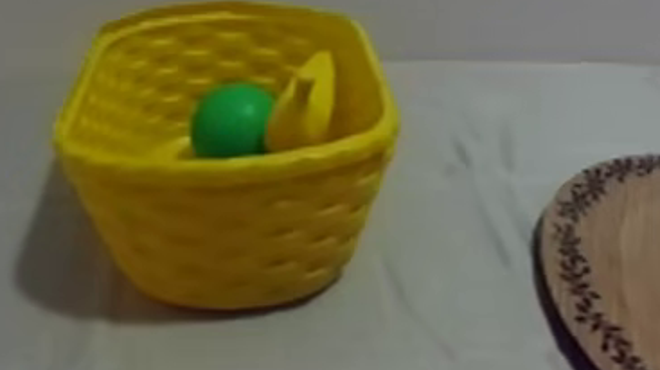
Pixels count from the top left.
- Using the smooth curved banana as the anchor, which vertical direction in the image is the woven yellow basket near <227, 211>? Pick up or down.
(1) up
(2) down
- (2) down
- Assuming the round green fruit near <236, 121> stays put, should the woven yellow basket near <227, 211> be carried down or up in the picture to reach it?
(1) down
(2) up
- (2) up
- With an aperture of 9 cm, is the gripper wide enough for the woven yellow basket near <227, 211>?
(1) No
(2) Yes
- (1) No
